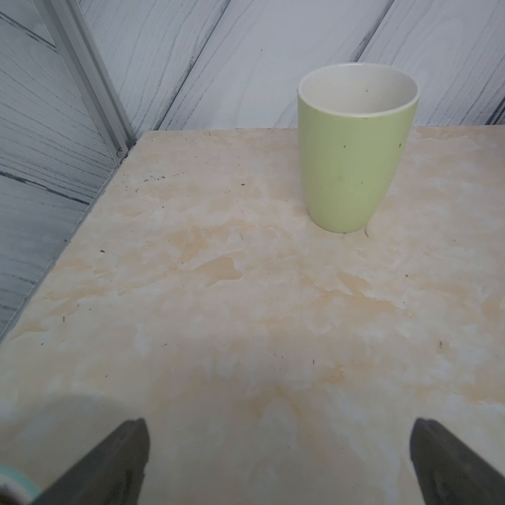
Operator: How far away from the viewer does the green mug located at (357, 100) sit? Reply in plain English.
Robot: From the lens, the green mug located at (357, 100) is about 21.5 centimeters away.
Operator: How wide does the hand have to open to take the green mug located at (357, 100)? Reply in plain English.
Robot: The real width of the green mug located at (357, 100) is roughly 6.8 centimeters.
